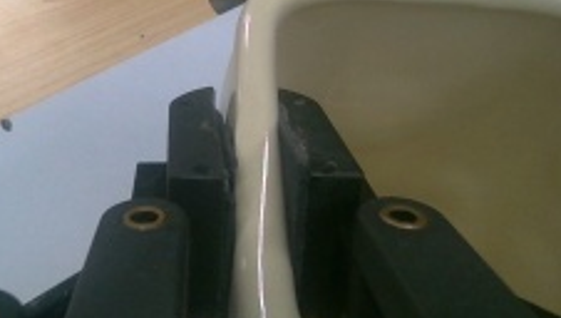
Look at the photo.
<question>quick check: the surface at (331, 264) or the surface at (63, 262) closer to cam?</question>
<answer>It's the surface at (331, 264).</answer>
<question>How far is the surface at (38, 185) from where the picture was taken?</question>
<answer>18.5 cm, roughly.</answer>
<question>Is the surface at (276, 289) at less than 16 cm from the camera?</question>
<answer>Yep.</answer>
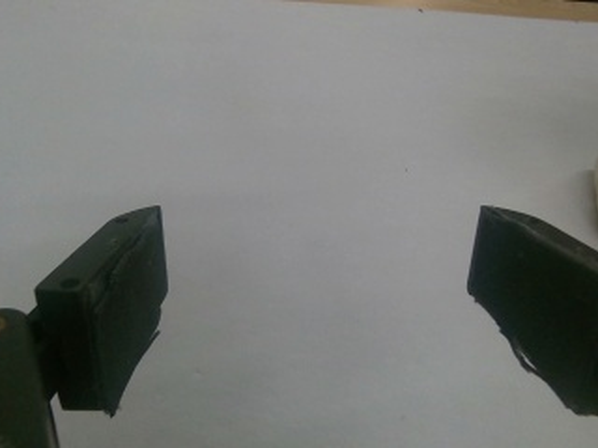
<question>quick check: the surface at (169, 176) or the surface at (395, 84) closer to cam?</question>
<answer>It's the surface at (169, 176).</answer>
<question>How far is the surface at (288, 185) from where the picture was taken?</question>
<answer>19.7 cm, roughly.</answer>
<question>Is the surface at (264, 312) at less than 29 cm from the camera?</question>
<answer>Yep.</answer>
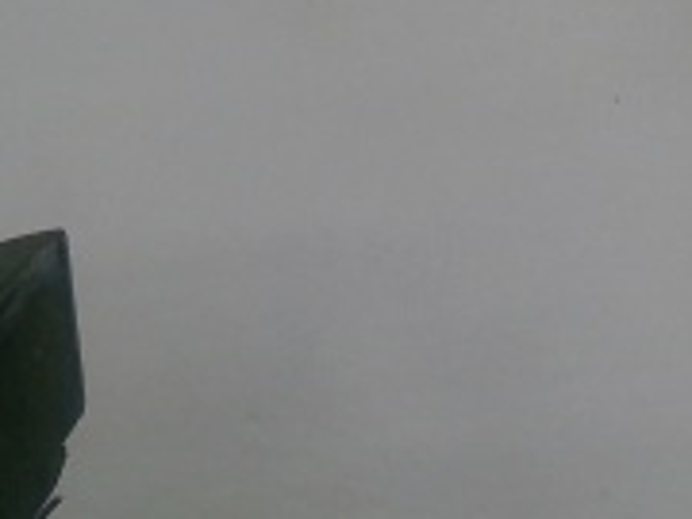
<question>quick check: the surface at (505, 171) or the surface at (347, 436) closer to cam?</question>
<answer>It's the surface at (347, 436).</answer>
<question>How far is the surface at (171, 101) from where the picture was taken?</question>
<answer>22.6 cm, roughly.</answer>
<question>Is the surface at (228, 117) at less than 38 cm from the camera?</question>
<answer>Yep.</answer>
